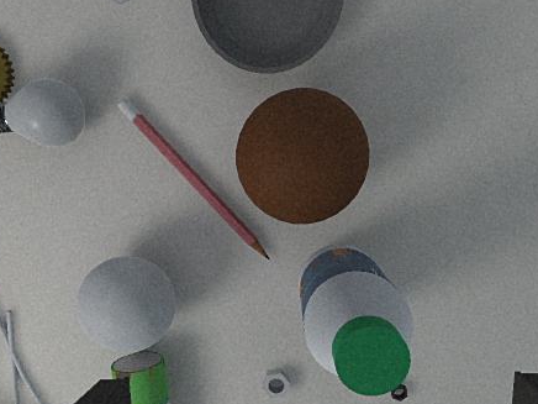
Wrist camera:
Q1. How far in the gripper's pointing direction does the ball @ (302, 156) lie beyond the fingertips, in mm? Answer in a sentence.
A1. The along-axis distance from the fingertips to the ball @ (302, 156) works out to 117 mm.

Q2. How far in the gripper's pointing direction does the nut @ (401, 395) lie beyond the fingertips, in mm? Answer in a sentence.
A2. The along-axis distance from the fingertips to the nut @ (401, 395) works out to 184 mm.

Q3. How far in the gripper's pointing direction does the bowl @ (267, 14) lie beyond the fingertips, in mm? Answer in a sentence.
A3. The along-axis distance from the fingertips to the bowl @ (267, 14) works out to 183 mm.

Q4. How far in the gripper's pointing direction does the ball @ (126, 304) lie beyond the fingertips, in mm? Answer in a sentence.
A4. The along-axis distance from the fingertips to the ball @ (126, 304) works out to 136 mm.

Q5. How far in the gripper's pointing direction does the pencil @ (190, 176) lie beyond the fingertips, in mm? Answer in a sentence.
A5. The along-axis distance from the fingertips to the pencil @ (190, 176) works out to 182 mm.

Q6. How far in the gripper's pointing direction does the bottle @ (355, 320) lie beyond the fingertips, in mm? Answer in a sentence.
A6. The along-axis distance from the fingertips to the bottle @ (355, 320) works out to 77 mm.

